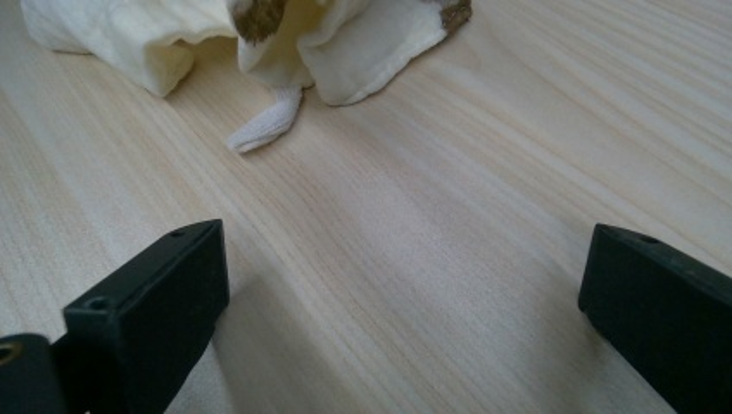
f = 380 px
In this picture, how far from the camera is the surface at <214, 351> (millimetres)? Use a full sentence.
Measured from the camera, the surface at <214, 351> is 91 mm away.

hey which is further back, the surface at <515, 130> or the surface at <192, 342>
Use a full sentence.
For the surface at <515, 130> versus the surface at <192, 342>, the deeper object is the surface at <515, 130>.

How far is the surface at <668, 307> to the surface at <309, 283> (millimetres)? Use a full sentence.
The real-world distance between the surface at <668, 307> and the surface at <309, 283> is approximately 75 mm.

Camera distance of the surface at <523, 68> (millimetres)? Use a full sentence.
Along the camera's viewing axis, the surface at <523, 68> is 136 mm out.

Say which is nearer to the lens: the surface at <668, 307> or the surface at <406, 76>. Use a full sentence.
In this photo, of the surface at <668, 307> and the surface at <406, 76>, the one closer to the camera is the surface at <668, 307>.

